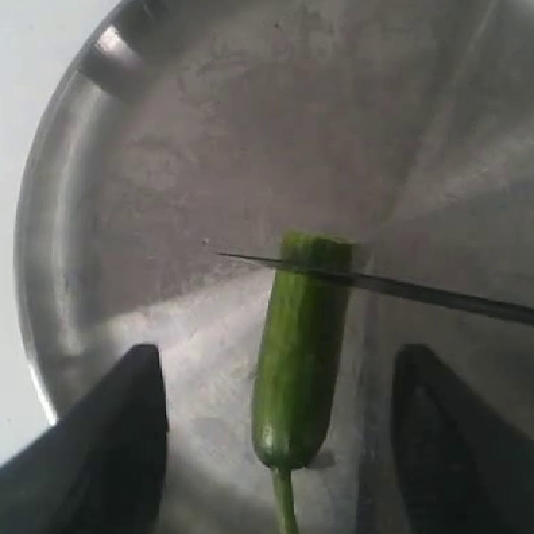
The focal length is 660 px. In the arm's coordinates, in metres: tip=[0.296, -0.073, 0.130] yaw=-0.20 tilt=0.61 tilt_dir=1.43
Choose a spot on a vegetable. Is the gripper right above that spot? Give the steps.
Vegetable: at (300, 352)
Where the gripper would land: (287, 391)
Offset right in the image ≈ 0.005 m
Offset up in the image ≈ 0.011 m
Image right, in the arm's axes = (cos(yaw), sin(yaw)) = (cos(-0.20), sin(-0.20)) = (0.980, -0.199)
Image up, in the arm's axes = (-sin(yaw), cos(yaw)) = (0.199, 0.980)
Move = offset right × image right + offset up × image up = 0.005 × (0.980, -0.199) + 0.011 × (0.199, 0.980) = (0.007, 0.010) m
Target = tip + move = (0.296, -0.073) + (0.007, 0.010) = (0.303, -0.063) m
Length of the move = √(0.007² + 0.010²) = 0.012 m
Lined up (within 0.02 m)? 0.012 < 0.02, so yes
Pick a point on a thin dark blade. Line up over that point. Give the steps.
Thin dark blade: at (448, 300)
Where the gripper would land: (287, 391)
Offset right in the image ≈ 0.057 m
Offset up in the image ≈ 0.032 m
Image right, in the arm's axes = (cos(yaw), sin(yaw)) = (cos(-0.20), sin(-0.20)) = (0.980, -0.199)
Image up, in the arm's axes = (-sin(yaw), cos(yaw)) = (0.199, 0.980)
Move = offset right × image right + offset up × image up = 0.057 × (0.980, -0.199) + 0.032 × (0.199, 0.980) = (0.062, 0.020) m
Target = tip + move = (0.296, -0.073) + (0.062, 0.020) = (0.358, -0.053) m
Length of the move = √(0.062² + 0.020²) = 0.065 m
Lined up before moving (within 0.02 m)? 0.065 ≥ 0.02, so no
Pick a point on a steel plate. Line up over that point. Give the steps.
Steel plate: at (244, 96)
Where the gripper would land: (287, 391)
Offset right in the image ≈ -0.017 m
Offset up in the image ≈ 0.112 m
Image right, in the arm's axes = (cos(yaw), sin(yaw)) = (cos(-0.20), sin(-0.20)) = (0.980, -0.199)
Image up, in the arm's axes = (-sin(yaw), cos(yaw)) = (0.199, 0.980)
Move = offset right × image right + offset up × image up = -0.017 × (0.980, -0.199) + 0.112 × (0.199, 0.980) = (0.006, 0.113) m
Target = tip + move = (0.296, -0.073) + (0.006, 0.113) = (0.302, 0.040) m
Length of the move = √(0.006² + 0.113²) = 0.113 m
Lined up before moving (within 0.02 m)? 0.113 ≥ 0.02, so no
